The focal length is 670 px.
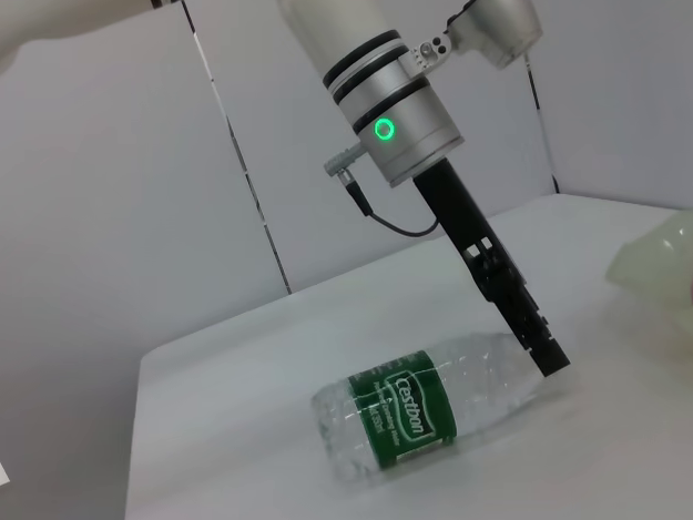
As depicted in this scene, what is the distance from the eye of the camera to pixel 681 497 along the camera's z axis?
33.5 centimetres

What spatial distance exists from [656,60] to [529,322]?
392mm

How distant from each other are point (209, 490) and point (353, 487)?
11.7cm

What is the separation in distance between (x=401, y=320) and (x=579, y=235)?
0.775ft

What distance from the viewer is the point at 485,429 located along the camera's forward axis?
17.53 inches

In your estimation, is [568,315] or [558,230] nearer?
[568,315]

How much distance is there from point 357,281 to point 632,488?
0.534 meters

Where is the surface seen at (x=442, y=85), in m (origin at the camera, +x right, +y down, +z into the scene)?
(0.125, -0.225, 0.869)

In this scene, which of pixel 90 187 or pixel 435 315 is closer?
pixel 435 315

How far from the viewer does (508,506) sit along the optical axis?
368 mm

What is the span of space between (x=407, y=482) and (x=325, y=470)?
6.8 centimetres

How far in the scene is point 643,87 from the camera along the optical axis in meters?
0.693

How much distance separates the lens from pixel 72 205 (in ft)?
2.652

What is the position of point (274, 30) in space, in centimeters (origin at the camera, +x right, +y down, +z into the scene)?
(-8.6, -27.5, 80.9)

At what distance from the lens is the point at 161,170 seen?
82.6 centimetres

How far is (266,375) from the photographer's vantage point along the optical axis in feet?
2.154

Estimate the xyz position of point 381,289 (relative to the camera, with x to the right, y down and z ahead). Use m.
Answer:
(0.042, 0.036, 0.795)

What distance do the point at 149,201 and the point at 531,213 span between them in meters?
0.494

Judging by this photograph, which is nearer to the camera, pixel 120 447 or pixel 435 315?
pixel 435 315

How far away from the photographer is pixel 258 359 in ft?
2.306

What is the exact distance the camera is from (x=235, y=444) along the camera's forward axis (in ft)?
1.777
